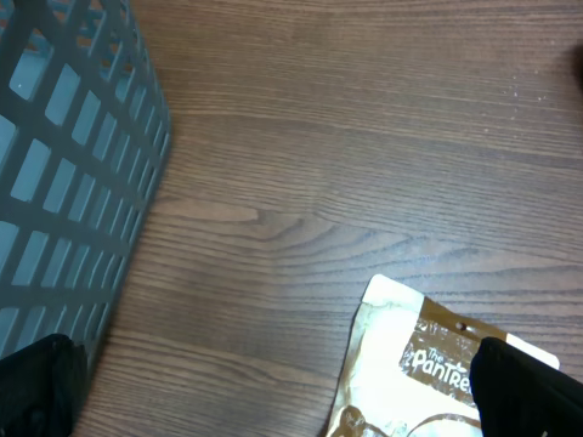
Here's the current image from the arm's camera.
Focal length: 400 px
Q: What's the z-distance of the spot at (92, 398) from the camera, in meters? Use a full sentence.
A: Relative to the camera, the spot at (92, 398) sits at a depth of 0.316 m.
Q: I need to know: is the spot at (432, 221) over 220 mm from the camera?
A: yes
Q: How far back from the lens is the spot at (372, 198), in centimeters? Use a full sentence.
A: From where the picture was taken, the spot at (372, 198) is about 35.0 cm away.
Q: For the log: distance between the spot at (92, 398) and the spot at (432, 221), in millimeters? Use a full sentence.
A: The vector from the spot at (92, 398) to the spot at (432, 221) has a length of 323 mm.
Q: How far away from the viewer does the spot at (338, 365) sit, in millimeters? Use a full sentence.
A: In camera coordinates, the spot at (338, 365) has a depth of 319 mm.
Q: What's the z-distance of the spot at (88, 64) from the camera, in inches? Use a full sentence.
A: Relative to the camera, the spot at (88, 64) sits at a depth of 7.6 in.
